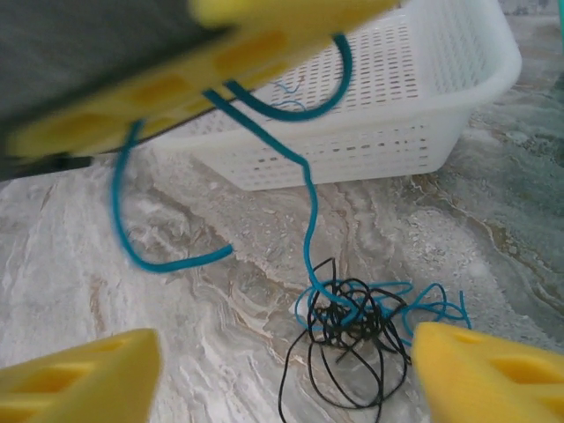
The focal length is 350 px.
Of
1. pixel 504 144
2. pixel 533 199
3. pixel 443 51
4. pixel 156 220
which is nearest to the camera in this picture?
pixel 533 199

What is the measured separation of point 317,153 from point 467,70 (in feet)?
0.417

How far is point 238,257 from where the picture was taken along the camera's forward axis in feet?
1.013

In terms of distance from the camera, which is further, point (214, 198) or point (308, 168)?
point (214, 198)

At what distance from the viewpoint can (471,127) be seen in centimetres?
31.5

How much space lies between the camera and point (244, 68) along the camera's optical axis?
52 mm

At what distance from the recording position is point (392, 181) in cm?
30.7

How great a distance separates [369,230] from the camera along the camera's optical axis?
28.4 cm

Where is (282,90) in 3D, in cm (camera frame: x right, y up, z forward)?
(-0.1, 15.3, 43.3)

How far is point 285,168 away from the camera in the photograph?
291mm

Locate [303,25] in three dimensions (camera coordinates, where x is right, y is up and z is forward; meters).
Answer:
(0.002, 0.022, 0.041)

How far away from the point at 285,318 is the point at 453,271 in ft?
0.416

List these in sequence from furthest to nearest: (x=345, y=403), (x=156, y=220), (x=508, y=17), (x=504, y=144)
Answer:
(x=508, y=17), (x=156, y=220), (x=504, y=144), (x=345, y=403)

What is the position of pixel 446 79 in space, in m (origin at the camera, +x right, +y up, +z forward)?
(0.146, 0.118, 0.305)

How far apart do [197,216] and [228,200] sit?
0.118ft

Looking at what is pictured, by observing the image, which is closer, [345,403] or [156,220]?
[345,403]

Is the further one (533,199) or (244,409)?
(533,199)

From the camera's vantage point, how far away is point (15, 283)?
1.253 feet

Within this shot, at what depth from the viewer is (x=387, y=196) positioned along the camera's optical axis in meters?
0.299

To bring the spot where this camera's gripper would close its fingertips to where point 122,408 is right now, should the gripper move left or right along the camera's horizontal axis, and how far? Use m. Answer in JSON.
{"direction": "left", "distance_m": 0.036}

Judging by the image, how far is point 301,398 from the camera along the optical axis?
225 mm

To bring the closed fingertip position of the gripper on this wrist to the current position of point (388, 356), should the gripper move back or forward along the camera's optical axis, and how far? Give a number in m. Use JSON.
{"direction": "forward", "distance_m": 0.131}

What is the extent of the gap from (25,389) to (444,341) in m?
0.087

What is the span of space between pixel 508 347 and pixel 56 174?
0.572 metres

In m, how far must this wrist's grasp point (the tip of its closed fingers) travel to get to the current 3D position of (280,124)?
0.164

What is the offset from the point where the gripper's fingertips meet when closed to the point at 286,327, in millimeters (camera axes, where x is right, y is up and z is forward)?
(2, -51, 163)

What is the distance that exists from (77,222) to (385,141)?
36.8 cm
